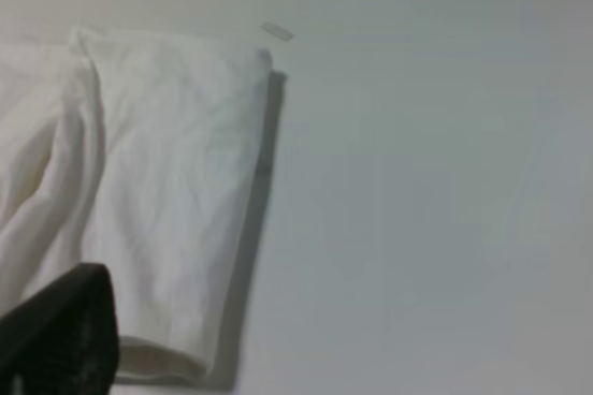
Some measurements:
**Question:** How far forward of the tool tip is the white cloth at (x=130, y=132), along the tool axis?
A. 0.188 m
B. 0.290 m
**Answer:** B. 0.290 m

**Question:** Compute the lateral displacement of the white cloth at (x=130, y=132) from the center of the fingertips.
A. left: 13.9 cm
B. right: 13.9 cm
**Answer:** A. left: 13.9 cm

